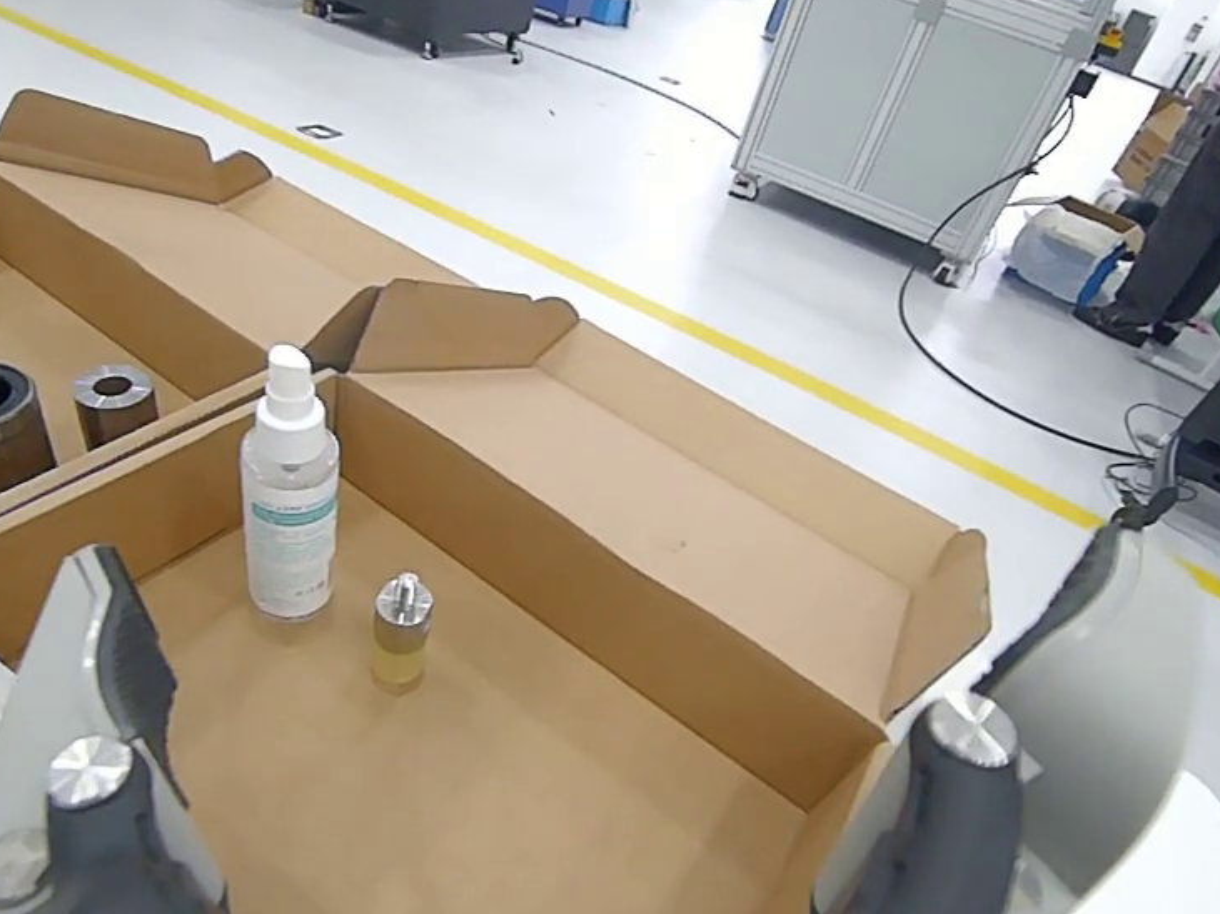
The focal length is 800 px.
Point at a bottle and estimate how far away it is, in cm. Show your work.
Pixel: (292, 517)
Endpoints: (241, 482), (339, 482)
Size in the image = 339 - 241 = 98 px
Physical size: about 4.0 cm
Depth = focal length * physical size / size in the image = 800 * 4.0 / 98 = 32.7 cm
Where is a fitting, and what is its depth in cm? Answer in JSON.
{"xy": [403, 634], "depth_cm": 35.1}
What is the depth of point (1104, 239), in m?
2.477
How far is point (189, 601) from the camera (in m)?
0.389
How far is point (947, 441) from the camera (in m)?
1.830
